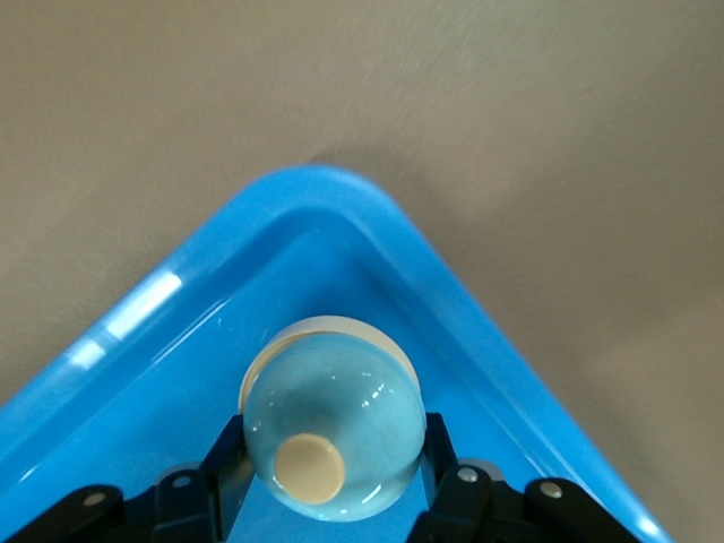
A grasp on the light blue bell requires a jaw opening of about 2.2 in.
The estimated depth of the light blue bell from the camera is 4.8 in.
